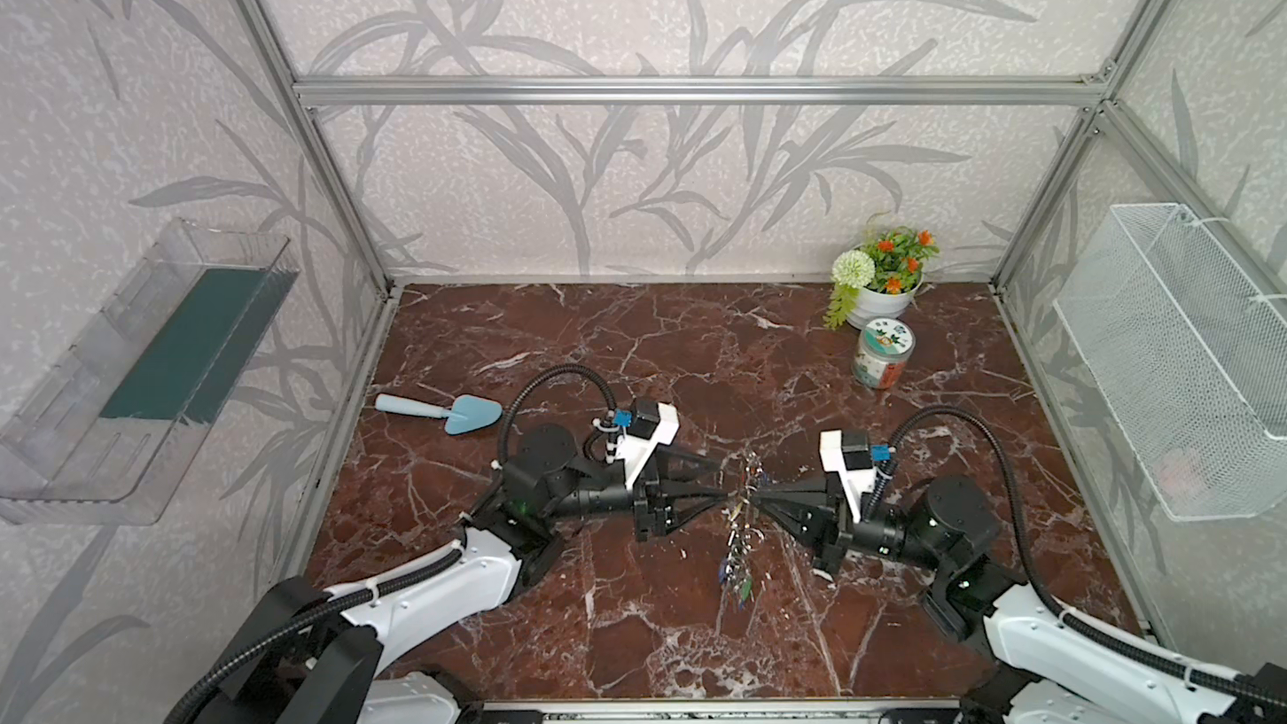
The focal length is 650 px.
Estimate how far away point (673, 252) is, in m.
1.241
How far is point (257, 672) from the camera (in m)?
0.431
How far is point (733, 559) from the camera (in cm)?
74.2
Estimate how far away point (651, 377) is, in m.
1.102
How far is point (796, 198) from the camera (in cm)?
115.3
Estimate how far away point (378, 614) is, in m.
0.470
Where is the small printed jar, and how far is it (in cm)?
(884, 346), 103.6 cm
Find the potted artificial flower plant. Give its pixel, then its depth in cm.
(879, 278), 106.6 cm
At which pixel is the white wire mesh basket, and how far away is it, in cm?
(1205, 423), 79.6 cm
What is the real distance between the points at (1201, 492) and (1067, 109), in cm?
60.6
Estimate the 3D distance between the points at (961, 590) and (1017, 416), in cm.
52.8
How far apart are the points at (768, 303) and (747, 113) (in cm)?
34.8
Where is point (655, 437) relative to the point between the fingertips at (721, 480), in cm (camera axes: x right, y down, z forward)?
-7.1, -5.7, -6.3
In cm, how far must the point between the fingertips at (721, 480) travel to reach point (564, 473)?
18.3
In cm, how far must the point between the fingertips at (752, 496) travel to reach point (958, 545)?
20.5
